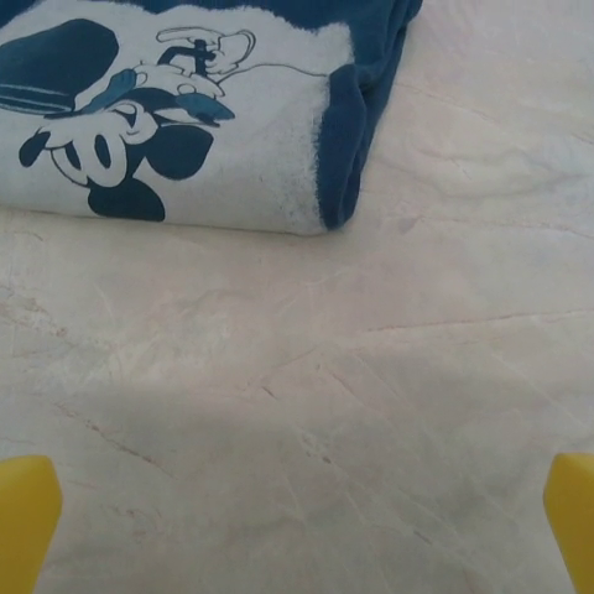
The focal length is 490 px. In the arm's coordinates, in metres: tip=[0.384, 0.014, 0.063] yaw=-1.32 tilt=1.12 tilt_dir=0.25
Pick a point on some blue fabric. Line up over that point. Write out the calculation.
Blue fabric: pixel (20, 87)
Where the gripper would land: (300, 537)
Gap right in the image ≈ -0.124 m
Gap up in the image ≈ 0.179 m
Image right, in the arm's axes = (cos(yaw), sin(yaw)) = (cos(-1.32), sin(-1.32)) = (0.248, -0.969)
Image up, in the arm's axes = (-sin(yaw), cos(yaw)) = (0.969, 0.248)
Move = gap right × image right + gap up × image up = -0.124 × (0.248, -0.969) + 0.179 × (0.969, 0.248) = (0.143, 0.165) m
Goal = tip + move = (0.384, 0.014) + (0.143, 0.165) = (0.527, 0.179) m
Length of the move = √(0.143² + 0.165²) = 0.218 m
Lined up before moving (within 0.02 m)? 0.218 ≥ 0.02, so no
